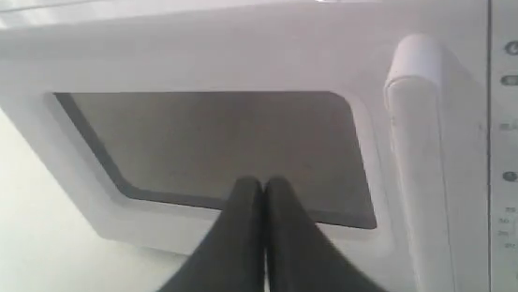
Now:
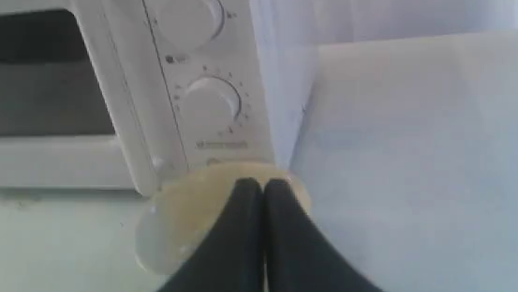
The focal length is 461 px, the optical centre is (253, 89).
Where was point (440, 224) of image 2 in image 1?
out of view
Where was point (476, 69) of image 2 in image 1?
out of view
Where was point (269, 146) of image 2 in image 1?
out of view
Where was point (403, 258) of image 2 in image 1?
out of view
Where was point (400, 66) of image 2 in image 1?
out of view
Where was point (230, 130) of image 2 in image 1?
out of view
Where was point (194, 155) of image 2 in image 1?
[503, 282]
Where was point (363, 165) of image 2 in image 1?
out of view
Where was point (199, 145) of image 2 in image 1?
out of view
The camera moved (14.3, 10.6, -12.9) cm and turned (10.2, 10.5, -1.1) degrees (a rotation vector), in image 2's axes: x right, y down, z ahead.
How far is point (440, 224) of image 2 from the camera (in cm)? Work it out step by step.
In image 1: out of view, so can't triangulate
Estimated depth ≈ 36.4 cm
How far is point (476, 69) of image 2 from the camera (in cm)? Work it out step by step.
In image 1: out of view, so can't triangulate
Estimated depth ≈ 60.7 cm
